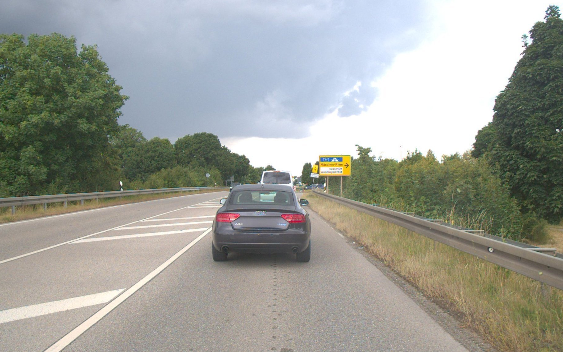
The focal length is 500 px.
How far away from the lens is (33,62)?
2614 centimetres

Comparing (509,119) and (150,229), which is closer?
(150,229)

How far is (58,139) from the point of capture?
90.8ft

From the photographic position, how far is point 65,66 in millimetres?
29009

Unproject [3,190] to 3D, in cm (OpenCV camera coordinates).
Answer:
(-1412, 70, 2521)

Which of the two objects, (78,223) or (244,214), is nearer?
(244,214)

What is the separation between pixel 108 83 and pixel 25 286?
2441cm

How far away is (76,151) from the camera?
97.6 feet

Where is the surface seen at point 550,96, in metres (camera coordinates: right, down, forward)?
(8.19, -2.30, 15.07)

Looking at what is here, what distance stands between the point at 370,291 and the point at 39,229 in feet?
37.3

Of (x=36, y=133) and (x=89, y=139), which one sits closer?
(x=36, y=133)

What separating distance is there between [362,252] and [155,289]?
5.02 metres

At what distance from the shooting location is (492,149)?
17117 millimetres

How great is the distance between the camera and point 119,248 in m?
10.8

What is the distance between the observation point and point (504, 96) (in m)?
16.9

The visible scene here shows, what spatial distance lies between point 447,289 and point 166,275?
4253 mm

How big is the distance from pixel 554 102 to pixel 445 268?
10.4m

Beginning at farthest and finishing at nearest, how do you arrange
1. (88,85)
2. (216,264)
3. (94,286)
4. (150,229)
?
1. (88,85)
2. (150,229)
3. (216,264)
4. (94,286)

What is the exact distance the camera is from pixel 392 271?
27.2ft

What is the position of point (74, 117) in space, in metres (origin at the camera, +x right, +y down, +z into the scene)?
(-11.24, -3.02, 27.01)

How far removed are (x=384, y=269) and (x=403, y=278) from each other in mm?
927

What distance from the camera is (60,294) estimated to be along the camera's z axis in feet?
21.5

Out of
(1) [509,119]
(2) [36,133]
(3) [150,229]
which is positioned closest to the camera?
(3) [150,229]
